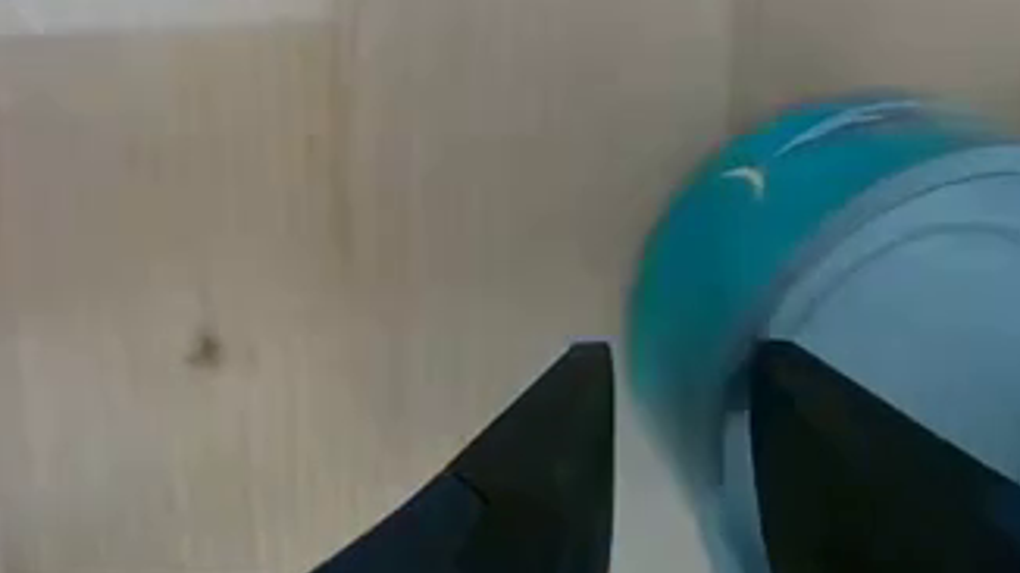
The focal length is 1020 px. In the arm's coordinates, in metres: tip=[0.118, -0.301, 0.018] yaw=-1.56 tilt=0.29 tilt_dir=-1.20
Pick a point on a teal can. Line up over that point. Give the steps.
Teal can: pixel (943, 371)
Going straight down, the gripper lands at: (604, 307)
Gap right in the picture: about 0.036 m
Gap up in the picture: about -0.003 m
Picture right, in the arm's axes = (cos(yaw), sin(yaw)) = (cos(-1.56), sin(-1.56)) = (0.011, -1.000)
Picture up, in the arm's axes = (-sin(yaw), cos(yaw)) = (1.000, 0.011)
Move = gap right * picture right + gap up * picture up = 0.036 * (0.011, -1.000) + (-0.003) * (1.000, 0.011) = (-0.003, -0.036) m
New position = tip + move = (0.118, -0.301) + (-0.003, -0.036) = (0.115, -0.337) m
Distance to move = sqrt((-0.003)^2 + (-0.036)^2) = 0.036 m
Lined up before moving (within 0.02 m)? 0.036 >= 0.02, so no
